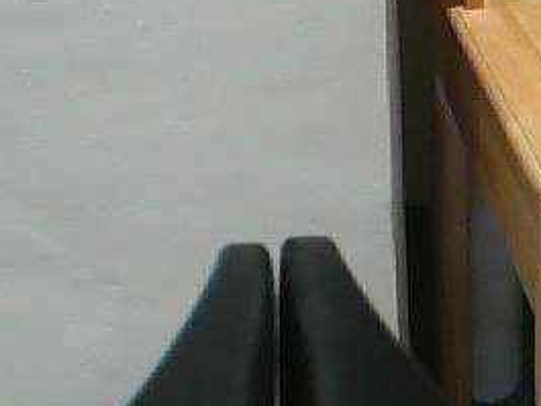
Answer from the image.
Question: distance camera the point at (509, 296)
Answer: Around 117.7 centimetres.

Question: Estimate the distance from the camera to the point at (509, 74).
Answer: 69.0 centimetres, roughly.

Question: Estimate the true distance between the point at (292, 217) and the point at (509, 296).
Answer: About 38.5 centimetres.

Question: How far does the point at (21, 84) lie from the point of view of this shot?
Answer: It's roughly 83.7 centimetres from the lens.

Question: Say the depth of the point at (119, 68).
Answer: It's 82.9 centimetres away.

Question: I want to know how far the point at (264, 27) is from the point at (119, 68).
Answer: About 12.5 centimetres apart.

